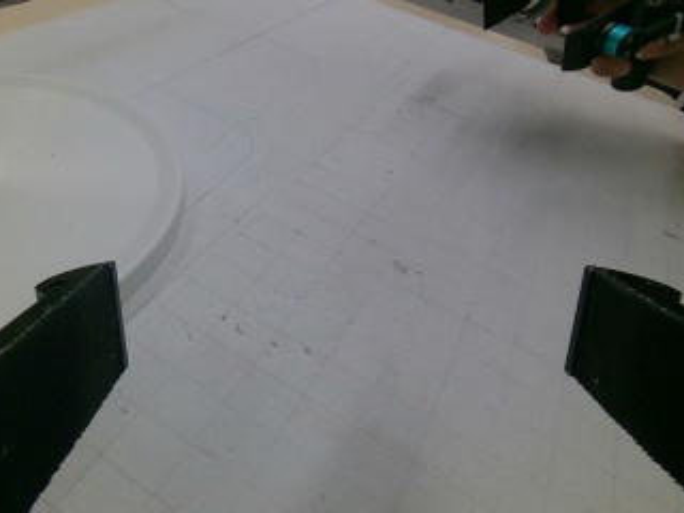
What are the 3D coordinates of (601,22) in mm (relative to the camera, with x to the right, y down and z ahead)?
(145, -131, 273)

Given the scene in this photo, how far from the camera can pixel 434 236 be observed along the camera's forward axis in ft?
0.886

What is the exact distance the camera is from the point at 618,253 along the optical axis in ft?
0.980

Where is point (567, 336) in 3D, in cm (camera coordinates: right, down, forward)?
(11.0, 4.0, 23.9)

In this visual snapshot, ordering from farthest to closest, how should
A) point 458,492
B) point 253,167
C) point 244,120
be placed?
point 244,120, point 253,167, point 458,492

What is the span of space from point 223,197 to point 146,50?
0.611 ft

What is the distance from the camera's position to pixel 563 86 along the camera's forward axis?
476mm

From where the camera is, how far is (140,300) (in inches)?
7.69

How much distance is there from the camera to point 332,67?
39.7cm

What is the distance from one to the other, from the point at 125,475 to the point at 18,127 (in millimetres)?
203

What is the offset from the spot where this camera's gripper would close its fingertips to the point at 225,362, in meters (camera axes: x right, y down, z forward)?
(-0.047, 0.036, 0.071)

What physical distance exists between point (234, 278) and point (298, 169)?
0.098 m

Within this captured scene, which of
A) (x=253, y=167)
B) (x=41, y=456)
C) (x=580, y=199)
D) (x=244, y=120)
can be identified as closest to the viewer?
(x=41, y=456)

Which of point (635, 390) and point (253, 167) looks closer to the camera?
point (635, 390)

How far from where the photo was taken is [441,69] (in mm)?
442

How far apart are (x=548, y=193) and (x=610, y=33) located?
0.328 feet

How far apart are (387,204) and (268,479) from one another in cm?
17.2

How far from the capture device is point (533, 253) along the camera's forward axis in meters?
0.280

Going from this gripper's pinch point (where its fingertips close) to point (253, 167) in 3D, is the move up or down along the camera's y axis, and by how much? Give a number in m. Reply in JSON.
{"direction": "up", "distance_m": 0.061}

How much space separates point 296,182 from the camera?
27.6cm

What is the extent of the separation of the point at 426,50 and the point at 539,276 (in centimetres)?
29.8

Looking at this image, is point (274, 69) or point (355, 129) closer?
point (355, 129)

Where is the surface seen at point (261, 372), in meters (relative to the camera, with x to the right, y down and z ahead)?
(-0.033, 0.047, 0.185)

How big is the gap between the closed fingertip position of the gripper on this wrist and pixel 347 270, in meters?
0.122

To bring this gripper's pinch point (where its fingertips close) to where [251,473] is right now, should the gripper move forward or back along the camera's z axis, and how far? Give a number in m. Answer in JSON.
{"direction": "forward", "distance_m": 0.044}

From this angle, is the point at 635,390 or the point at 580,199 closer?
the point at 635,390

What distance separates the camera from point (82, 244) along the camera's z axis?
0.196 meters
